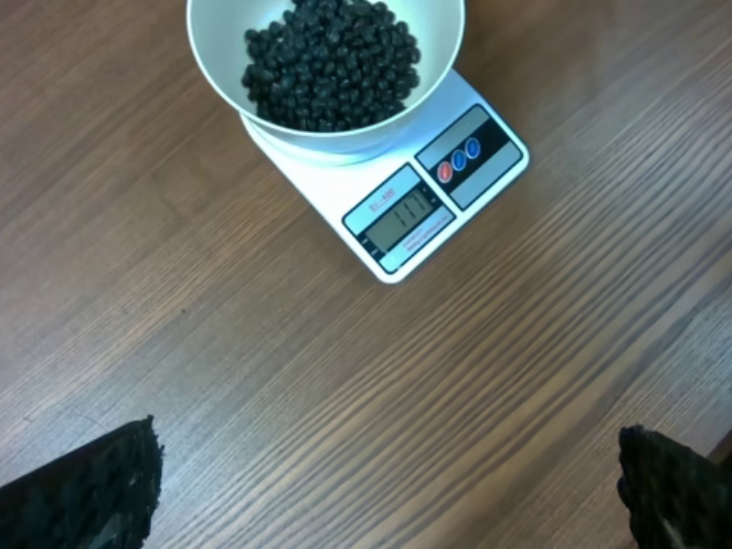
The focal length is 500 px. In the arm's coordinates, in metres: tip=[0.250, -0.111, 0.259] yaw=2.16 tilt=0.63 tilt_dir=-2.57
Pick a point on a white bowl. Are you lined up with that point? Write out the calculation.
White bowl: at (224, 44)
Where the gripper would land, going straight down: (396, 384)
Error right in the picture ≈ -0.116 m
Error up in the picture ≈ 0.223 m
Picture right, in the arm's axes = (cos(yaw), sin(yaw)) = (cos(2.16), sin(2.16)) = (-0.556, 0.831)
Picture up, in the arm's axes = (-sin(yaw), cos(yaw)) = (-0.831, -0.556)
Move = error right × picture right + error up × picture up = -0.116 × (-0.556, 0.831) + 0.223 × (-0.831, -0.556) = (-0.121, -0.220) m
Target = tip + move = (0.250, -0.111) + (-0.121, -0.220) = (0.129, -0.331) m
Distance to move = √((-0.121)² + (-0.220)²) = 0.251 m
Lined up (within 0.02 m)? 0.251 ≥ 0.02, so no
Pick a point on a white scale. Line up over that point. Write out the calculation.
White scale: at (397, 200)
Where the gripper would land, going straight down: (396, 384)
Error right in the picture ≈ 0.000 m
Error up in the picture ≈ 0.133 m
Picture right, in the arm's axes = (cos(yaw), sin(yaw)) = (cos(2.16), sin(2.16)) = (-0.556, 0.831)
Picture up, in the arm's axes = (-sin(yaw), cos(yaw)) = (-0.831, -0.556)
Move = error right × picture right + error up × picture up = 0.000 × (-0.556, 0.831) + 0.133 × (-0.831, -0.556) = (-0.111, -0.074) m
Target = tip + move = (0.250, -0.111) + (-0.111, -0.074) = (0.139, -0.185) m
Distance to move = √((-0.111)² + (-0.074)²) = 0.133 m
Lined up to begin with (within 0.02 m)? 0.133 ≥ 0.02, so no
